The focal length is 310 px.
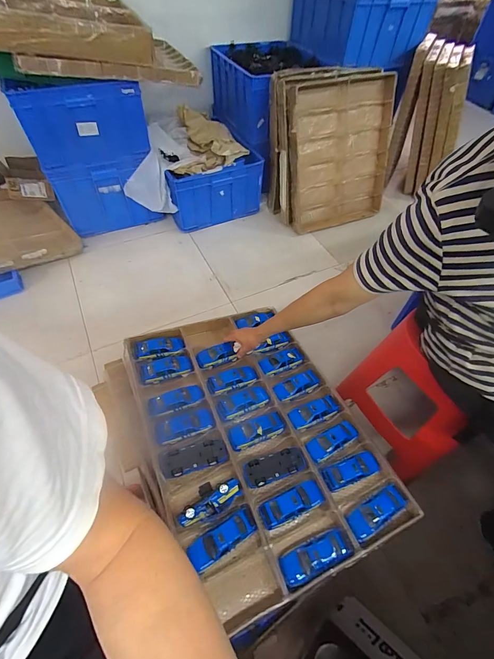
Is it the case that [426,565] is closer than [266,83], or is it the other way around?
[426,565]

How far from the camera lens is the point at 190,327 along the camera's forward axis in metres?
0.940

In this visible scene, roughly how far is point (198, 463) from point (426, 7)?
81.95 inches

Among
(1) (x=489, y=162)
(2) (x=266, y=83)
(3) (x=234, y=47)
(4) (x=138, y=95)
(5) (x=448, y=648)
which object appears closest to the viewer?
(1) (x=489, y=162)

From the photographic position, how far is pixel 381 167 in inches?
65.54

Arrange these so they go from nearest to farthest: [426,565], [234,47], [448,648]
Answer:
[448,648], [426,565], [234,47]

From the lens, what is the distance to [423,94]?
159.1 cm

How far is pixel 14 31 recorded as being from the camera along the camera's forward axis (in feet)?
3.251

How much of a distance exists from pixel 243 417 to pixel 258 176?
1.310 m

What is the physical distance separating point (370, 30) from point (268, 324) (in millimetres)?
1610

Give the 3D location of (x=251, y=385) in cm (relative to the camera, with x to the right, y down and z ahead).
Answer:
(1.2, 14.5, 81.2)

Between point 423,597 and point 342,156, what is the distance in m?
1.752

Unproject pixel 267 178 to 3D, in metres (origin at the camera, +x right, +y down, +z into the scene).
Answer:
(0.110, -0.818, 1.688)

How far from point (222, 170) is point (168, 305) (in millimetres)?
697

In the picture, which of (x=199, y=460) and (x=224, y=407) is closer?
(x=199, y=460)

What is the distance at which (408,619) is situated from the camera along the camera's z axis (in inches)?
32.02

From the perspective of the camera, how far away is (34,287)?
5.107 feet

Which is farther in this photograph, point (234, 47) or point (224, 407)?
point (234, 47)

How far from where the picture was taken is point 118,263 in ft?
5.156

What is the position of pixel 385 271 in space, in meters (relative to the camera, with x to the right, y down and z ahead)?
(0.231, -0.098, 0.524)

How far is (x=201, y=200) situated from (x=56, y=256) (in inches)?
28.89

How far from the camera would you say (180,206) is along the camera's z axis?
1.576 meters

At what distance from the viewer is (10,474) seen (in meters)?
0.174
